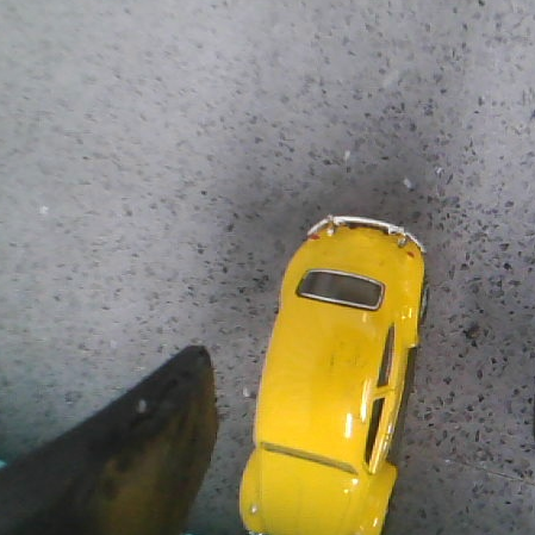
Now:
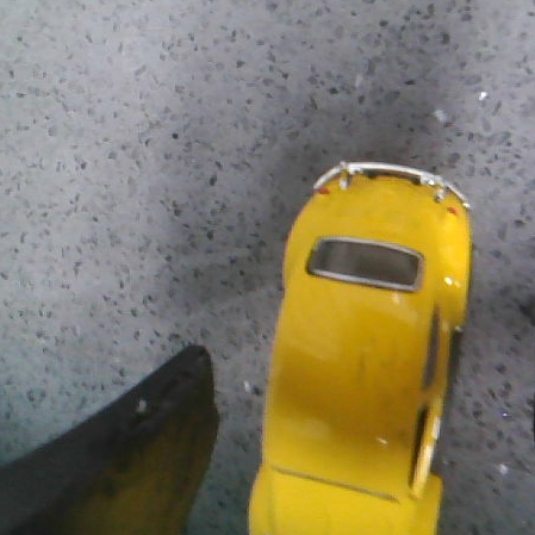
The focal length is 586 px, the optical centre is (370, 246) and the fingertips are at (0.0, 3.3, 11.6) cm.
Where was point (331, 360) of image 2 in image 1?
[310, 360]
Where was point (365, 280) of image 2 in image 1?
[340, 301]
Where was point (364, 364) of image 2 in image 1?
[333, 363]
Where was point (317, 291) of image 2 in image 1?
[304, 309]
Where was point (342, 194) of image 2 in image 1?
[329, 239]
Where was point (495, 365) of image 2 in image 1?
[443, 377]
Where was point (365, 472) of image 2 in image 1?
[332, 449]
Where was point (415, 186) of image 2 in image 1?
[384, 235]
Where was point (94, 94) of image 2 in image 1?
[143, 159]
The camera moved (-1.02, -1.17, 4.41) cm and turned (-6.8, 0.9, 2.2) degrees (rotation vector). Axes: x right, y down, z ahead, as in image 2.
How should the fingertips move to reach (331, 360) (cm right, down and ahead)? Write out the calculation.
In image 1: (310, 360)
Lens distortion: small
Corrected for the turn = (310, 360) rotated by (6.8, -0.9, -2.2) degrees = (305, 292)
Parallax in y = 292 - 360 = -68 px
Pixels from centre = 292 - 246 = 46 px
Depth = (focal length * move down - pixels from centre * move ahead) / parallax = (586 * (-1.17) - 46 * 4.41) / (-68) = (-685.62 - 202.86) / (-68) = -888.48 / (-68) = 13.1 cm
Right of the camera = (x - centre x) * depth / focal length = (331 - 370) * 13.1 / 586 = -0.9 cm
Down from the camera = (y - centre y) * depth / focal length = (360 - 246) * 13.1 / 586 = 2.5 cm
Offset = (right, down, depth) - fingertips = (-0.9, 2.5, 13.1) - (0.0, 3.3, 11.6) = (-0.9, -0.8, 1.5) cm
Between the fingers? no
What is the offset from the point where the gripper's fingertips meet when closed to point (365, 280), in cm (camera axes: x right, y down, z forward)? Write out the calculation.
In image 1: (340, 301)
Lens distortion: small
Corrected for the turn = (340, 301) rotated by (6.8, -0.9, -2.2) degrees = (332, 233)
Parallax in y = 233 - 280 = -47 px
Pixels from centre = 233 - 246 = -13 px
Depth = (focal length * move down - pixels from centre * move ahead) / parallax = (586 * (-1.17) - (-13) * 4.41) / (-47) = (-685.62 - (-57.33)) / (-47) = -628.29 / (-47) = 13.4 cm
Right of the camera = (x - centre x) * depth / focal length = (365 - 370) * 13.4 / 586 = -0.1 cm
Down from the camera = (y - centre y) * depth / focal length = (280 - 246) * 13.4 / 586 = 0.8 cm
Offset = (right, down, depth) - fingertips = (-0.1, 0.8, 13.4) - (0.0, 3.3, 11.6) = (-0.1, -2.5, 1.8) cm
Between the fingers? no
